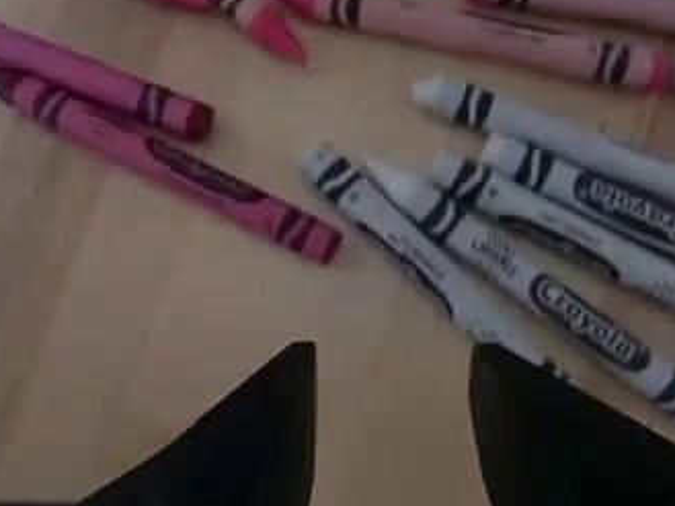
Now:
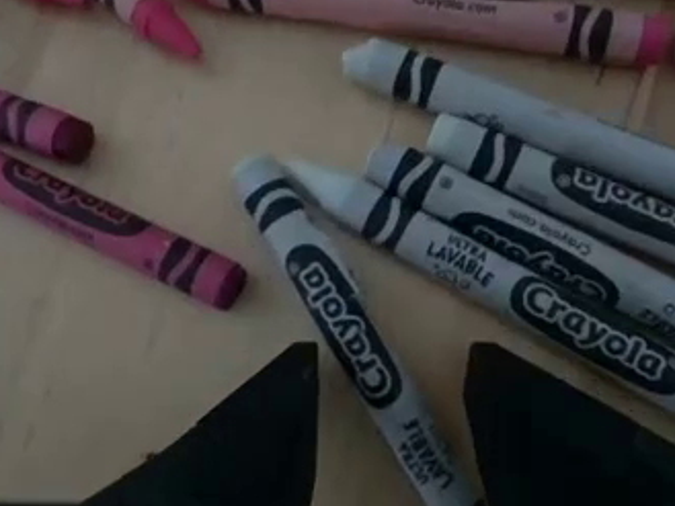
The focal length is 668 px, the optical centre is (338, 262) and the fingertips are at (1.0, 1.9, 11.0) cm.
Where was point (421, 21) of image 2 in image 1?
[483, 45]
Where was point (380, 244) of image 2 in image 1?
[435, 235]
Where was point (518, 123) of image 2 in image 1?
[551, 144]
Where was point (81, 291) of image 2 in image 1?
[203, 248]
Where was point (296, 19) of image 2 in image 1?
[382, 34]
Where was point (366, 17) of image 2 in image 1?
[440, 38]
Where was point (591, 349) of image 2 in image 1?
[583, 334]
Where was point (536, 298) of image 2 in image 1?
[548, 290]
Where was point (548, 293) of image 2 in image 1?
[557, 288]
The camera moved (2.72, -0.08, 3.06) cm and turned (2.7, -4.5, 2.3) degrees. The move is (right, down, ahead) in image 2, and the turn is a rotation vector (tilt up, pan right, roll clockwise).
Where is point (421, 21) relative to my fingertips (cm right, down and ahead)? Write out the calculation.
Match in image 1: (483, 45)
Lens distortion: small
Without the rotation = (483, 45) rotated by (-2.7, 4.5, -2.3) degrees = (528, 69)
Parallax in x = 528 − 421 = 107 px
Pixels from centre = 528 − 338 = 190 px
Depth = (focal length × move right − pixels from centre × move ahead) / parallax = (668 × 2.72 − 190 × 3.06) / 107 = (1816.96 − 581.4) / 107 = 1235.56 / 107 = 11.5 cm
Right of the camera = (x − centre x) × depth / focal length = (421 − 338) × 11.5 / 668 = 1.4 cm
Down from the camera = (y − centre y) × depth / focal length = (21 − 262) × 11.5 / 668 = -4.1 cm
From the fingertips = (right, down, depth) − fingertips = (1.4, -4.1, 11.5) − (1.0, 1.9, 11.0) = (0.4, -6.0, 0.5) cm
Between the fingers? no
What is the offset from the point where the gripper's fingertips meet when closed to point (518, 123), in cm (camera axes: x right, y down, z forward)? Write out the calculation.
Match in image 1: (551, 144)
Lens distortion: small
Without the rotation = (551, 144) rotated by (-2.7, 4.5, -2.3) degrees = (604, 164)
Parallax in x = 604 − 518 = 86 px
Pixels from centre = 604 − 338 = 266 px
Depth = (focal length × move right − pixels from centre × move ahead) / parallax = (668 × 2.72 − 266 × 3.06) / 86 = (1816.96 − 813.96) / 86 = 1003 / 86 = 11.7 cm
Right of the camera = (x − centre x) × depth / focal length = (518 − 338) × 11.7 / 668 = 3.2 cm
Down from the camera = (y − centre y) × depth / focal length = (123 − 262) × 11.7 / 668 = -2.4 cm
From the fingertips = (right, down, depth) − fingertips = (3.2, -2.4, 11.7) − (1.0, 1.9, 11.0) = (2.2, -4.3, 0.7) cm
Between the fingers? no
